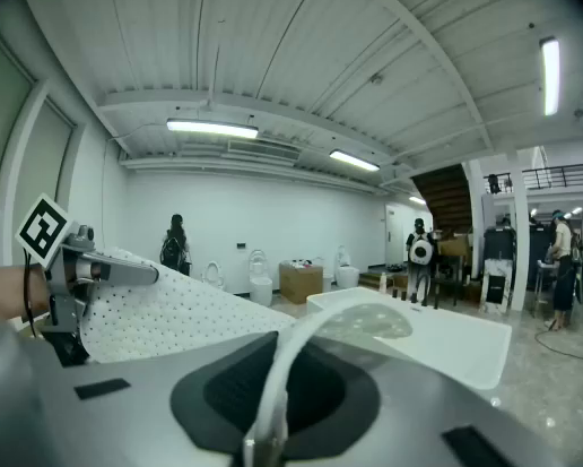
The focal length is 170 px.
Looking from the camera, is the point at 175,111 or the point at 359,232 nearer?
the point at 175,111

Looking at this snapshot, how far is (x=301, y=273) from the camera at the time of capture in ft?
9.862

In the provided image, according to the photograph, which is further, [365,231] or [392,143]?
[365,231]

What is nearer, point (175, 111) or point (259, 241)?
point (175, 111)

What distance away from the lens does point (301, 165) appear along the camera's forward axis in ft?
13.270

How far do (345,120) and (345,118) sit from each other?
0.057m

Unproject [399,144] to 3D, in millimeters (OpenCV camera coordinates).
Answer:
(2143, -1798, 2930)

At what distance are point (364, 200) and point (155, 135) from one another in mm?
5450

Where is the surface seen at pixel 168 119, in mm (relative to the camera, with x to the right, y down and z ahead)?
(-1509, -1470, 1654)

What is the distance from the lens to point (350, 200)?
4.891 meters

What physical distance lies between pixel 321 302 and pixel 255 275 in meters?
1.953

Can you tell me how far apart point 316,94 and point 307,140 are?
1083mm

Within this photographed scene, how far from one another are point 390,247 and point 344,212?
2487mm

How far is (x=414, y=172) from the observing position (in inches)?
143.47

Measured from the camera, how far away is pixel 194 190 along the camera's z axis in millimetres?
3173

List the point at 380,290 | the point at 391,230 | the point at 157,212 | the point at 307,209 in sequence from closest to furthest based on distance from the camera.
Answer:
1. the point at 380,290
2. the point at 157,212
3. the point at 307,209
4. the point at 391,230

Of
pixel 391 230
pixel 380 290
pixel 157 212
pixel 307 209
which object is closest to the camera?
pixel 380 290

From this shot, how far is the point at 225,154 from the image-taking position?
2.874 metres

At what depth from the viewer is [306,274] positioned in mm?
3061

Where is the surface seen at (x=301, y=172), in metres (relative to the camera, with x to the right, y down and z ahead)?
(0.210, -1.308, 3.577)

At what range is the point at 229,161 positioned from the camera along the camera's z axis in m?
2.964

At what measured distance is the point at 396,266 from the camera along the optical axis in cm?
461.9

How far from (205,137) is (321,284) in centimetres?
345.9
